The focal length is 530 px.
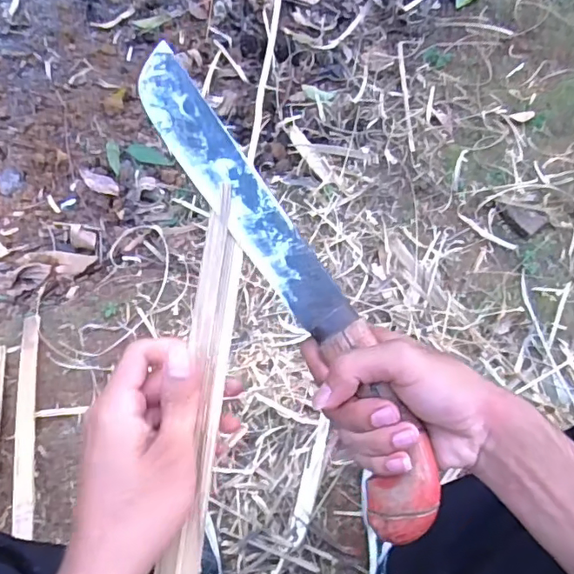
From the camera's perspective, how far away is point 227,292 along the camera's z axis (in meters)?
0.343

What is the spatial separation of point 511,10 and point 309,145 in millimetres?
601

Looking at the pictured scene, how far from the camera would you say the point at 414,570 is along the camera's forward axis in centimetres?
57.1

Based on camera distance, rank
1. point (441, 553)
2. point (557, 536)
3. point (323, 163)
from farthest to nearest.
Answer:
point (323, 163)
point (441, 553)
point (557, 536)

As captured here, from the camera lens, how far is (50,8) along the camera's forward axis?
45.03 inches

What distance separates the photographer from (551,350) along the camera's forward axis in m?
0.852

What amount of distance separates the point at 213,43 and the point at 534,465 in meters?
1.094

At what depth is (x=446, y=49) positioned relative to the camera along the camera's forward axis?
1158mm

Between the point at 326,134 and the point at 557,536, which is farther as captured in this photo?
the point at 326,134

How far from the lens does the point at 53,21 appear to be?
1134 millimetres

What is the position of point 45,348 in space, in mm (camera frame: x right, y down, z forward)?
(-384, 97, 843)

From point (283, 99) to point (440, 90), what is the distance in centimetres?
32.1

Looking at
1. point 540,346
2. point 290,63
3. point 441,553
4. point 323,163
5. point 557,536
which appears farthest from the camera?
point 290,63

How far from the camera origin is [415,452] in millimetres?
309

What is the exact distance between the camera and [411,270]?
877mm

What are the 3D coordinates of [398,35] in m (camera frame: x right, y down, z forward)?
(0.262, -0.591, 1.244)

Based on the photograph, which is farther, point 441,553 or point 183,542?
point 441,553

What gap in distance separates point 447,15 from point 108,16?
30.44 inches

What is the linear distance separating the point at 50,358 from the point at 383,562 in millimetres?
567

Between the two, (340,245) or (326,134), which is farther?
(326,134)

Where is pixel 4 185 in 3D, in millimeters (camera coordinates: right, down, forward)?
(-560, -201, 1052)

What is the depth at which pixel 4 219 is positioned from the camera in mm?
1035

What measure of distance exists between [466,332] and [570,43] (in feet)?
2.404
